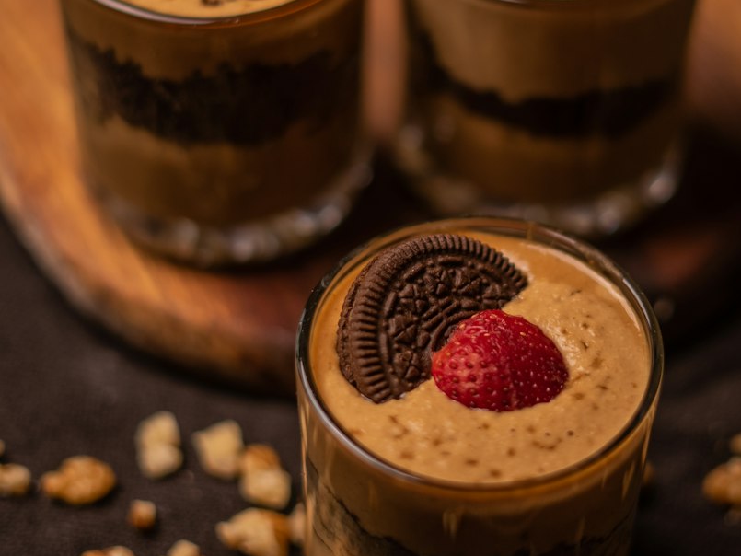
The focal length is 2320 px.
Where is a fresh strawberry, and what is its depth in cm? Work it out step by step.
Position in the image: (498, 363)
Edges: (433, 359), (564, 367)
Size in pixels = sqrt((564 - 433)**2 + (367 - 359)**2) = 131 px
Physical size ~ 2.8 cm
Depth = focal length * physical size / size in pixels = 2320 * 2.8 / 131 = 49.6 cm
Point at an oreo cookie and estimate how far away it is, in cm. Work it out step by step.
Position in the image: (417, 307)
Edges: (342, 371), (490, 246)
Size in pixels = sqrt((490 - 342)**2 + (371 - 246)**2) = 194 px
Physical size ~ 4.1 cm
Depth = focal length * physical size / size in pixels = 2320 * 4.1 / 194 = 49.0 cm
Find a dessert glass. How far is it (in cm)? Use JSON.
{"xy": [467, 537], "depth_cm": 47.4}
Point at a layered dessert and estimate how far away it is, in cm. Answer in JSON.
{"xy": [473, 445], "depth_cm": 47.8}
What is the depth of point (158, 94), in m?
0.557
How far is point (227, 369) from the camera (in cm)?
58.1
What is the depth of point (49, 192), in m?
0.611
